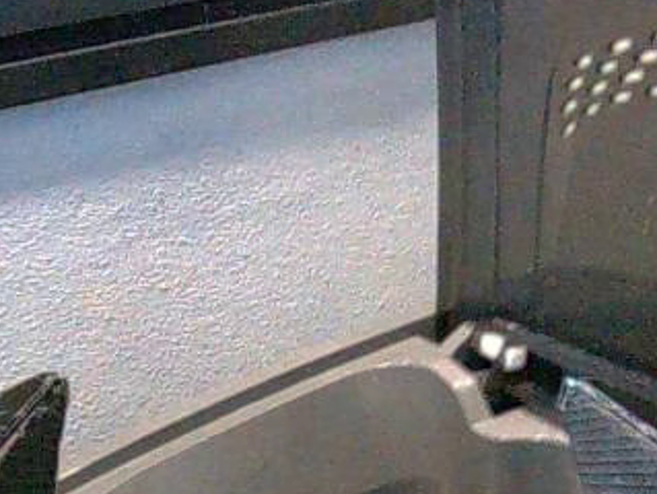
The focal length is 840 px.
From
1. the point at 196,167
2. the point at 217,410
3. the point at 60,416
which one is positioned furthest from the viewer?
the point at 196,167

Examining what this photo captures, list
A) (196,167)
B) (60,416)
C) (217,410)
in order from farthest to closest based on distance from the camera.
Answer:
(196,167) → (217,410) → (60,416)

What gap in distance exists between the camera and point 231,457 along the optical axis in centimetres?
37.0

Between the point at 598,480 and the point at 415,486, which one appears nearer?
the point at 598,480

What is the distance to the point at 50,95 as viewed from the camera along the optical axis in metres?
0.488

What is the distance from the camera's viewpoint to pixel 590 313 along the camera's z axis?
367mm

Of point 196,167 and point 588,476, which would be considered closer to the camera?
point 588,476

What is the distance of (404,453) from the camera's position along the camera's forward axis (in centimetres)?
41.2

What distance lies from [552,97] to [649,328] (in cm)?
10.1

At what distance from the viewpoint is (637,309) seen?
0.345 metres

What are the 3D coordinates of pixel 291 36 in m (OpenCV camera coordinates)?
(-0.025, -0.139, 0.559)

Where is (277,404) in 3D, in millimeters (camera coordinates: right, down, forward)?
(-23, 71, 372)

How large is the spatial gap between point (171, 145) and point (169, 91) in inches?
1.36

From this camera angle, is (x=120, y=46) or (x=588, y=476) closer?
(x=588, y=476)

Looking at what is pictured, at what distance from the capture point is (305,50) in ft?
1.884

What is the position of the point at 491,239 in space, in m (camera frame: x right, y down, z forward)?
(0.076, -0.003, 0.404)

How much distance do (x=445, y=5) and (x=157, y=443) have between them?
9.43 inches

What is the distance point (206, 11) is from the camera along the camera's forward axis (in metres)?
0.571

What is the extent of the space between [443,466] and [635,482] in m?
0.324

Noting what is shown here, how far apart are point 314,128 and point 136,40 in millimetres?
143

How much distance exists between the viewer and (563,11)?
0.342 m

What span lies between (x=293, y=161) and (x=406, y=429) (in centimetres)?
24.4

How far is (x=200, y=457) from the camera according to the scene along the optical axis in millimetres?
361
